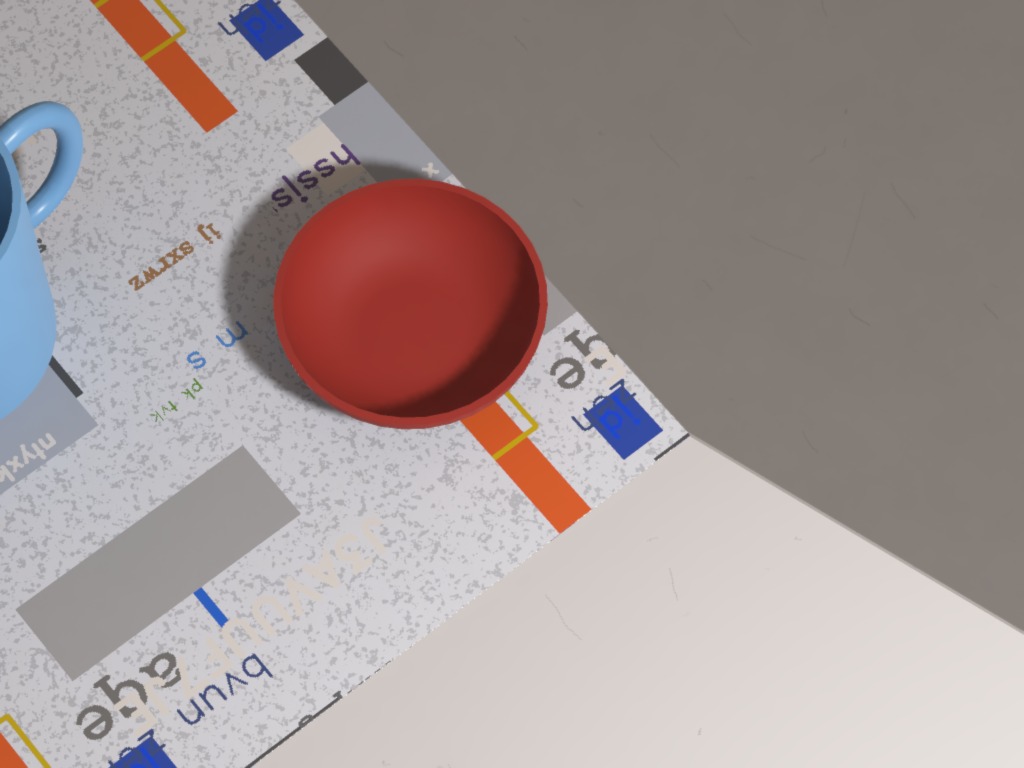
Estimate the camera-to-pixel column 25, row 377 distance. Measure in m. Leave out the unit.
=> 1.23
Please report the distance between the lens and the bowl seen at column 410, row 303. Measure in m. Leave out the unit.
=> 1.26
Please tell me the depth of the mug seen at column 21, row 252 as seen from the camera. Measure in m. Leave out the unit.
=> 1.17
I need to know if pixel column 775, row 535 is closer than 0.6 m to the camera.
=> no
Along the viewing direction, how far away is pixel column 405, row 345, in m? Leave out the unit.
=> 1.25
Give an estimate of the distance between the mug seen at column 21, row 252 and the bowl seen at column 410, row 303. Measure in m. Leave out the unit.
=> 0.16
